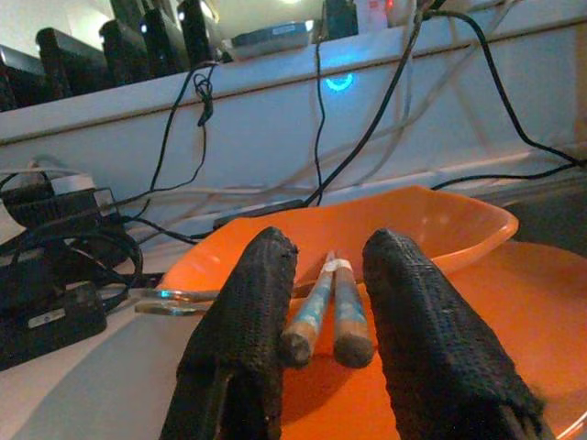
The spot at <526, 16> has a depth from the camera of 47.0 centimeters.
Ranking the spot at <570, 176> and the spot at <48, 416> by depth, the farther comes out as the spot at <570, 176>.
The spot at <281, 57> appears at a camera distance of 48.4 centimeters.
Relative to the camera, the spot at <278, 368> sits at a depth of 6.4 centimeters.
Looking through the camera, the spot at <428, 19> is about 47.1 centimeters away.
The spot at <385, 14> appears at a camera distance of 52.1 centimeters.
